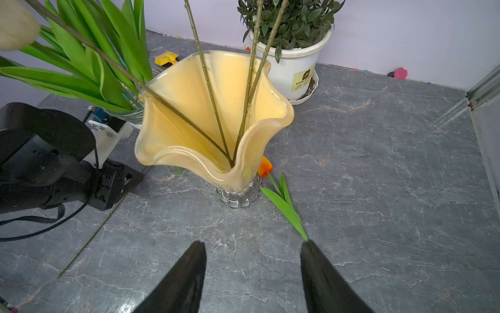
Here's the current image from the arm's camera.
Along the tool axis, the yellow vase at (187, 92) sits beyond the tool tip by 15 cm.
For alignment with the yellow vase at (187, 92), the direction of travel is left.
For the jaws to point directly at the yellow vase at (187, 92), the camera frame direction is up.
